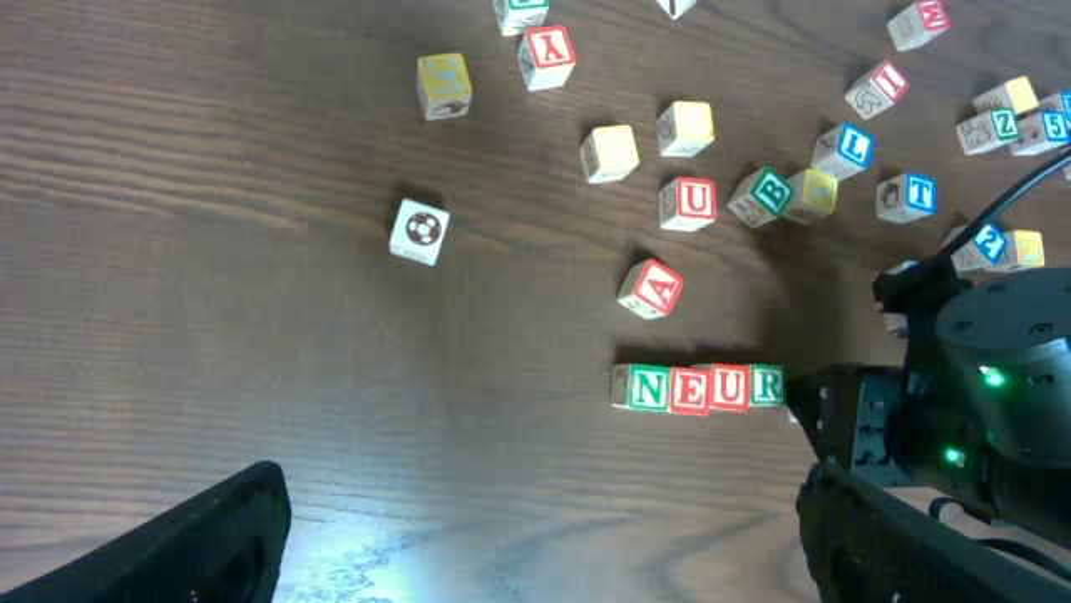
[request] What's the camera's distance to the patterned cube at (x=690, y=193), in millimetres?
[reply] 388 mm
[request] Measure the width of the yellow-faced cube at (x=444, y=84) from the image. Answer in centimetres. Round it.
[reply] 3 cm
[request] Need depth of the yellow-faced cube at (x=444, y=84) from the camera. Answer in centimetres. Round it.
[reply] 35 cm
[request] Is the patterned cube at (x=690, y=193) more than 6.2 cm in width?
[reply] no
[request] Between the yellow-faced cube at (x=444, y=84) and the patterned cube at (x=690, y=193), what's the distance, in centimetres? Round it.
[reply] 18 cm
